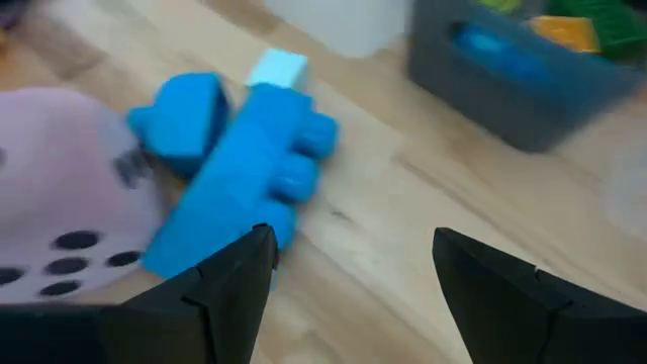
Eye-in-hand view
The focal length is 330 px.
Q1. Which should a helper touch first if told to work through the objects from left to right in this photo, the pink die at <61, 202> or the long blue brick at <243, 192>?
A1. The pink die.

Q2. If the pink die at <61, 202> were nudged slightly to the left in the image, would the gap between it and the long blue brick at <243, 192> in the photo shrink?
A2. No.

